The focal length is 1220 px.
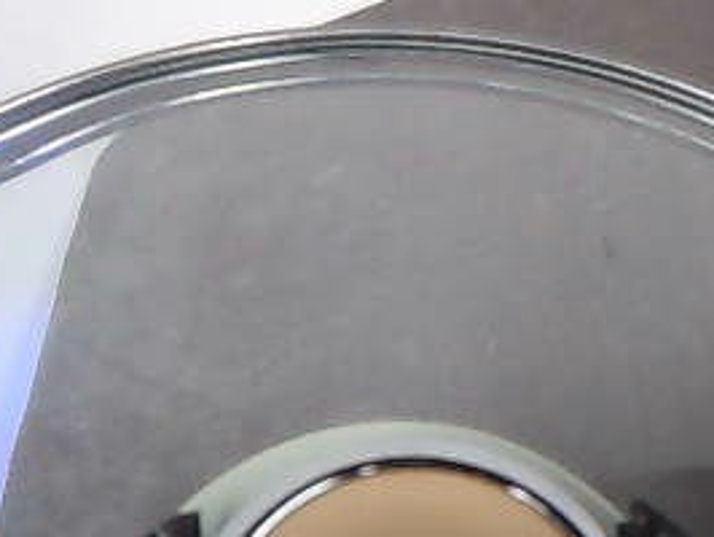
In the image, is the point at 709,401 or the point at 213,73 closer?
the point at 213,73

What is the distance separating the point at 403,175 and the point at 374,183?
2.0 centimetres

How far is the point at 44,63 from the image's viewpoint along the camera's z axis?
82.3 centimetres

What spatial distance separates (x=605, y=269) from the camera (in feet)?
1.923

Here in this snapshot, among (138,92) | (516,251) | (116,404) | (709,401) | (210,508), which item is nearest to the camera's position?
(210,508)

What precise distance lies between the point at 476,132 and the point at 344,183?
0.085m

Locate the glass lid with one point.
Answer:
(342,275)

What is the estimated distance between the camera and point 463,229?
65.0 cm

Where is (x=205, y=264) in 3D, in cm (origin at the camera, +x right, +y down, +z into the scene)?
(-9.1, -0.2, 74.0)

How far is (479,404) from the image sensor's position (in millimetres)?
572

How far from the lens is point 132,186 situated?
2.700 ft

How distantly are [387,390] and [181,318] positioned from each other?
166mm

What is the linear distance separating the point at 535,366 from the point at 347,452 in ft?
1.516

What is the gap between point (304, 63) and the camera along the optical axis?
0.637ft

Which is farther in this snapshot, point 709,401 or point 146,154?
point 146,154

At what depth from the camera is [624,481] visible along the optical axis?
503 mm

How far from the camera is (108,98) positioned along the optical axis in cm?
18.9

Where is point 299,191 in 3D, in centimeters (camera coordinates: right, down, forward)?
(-3.5, -4.6, 73.8)
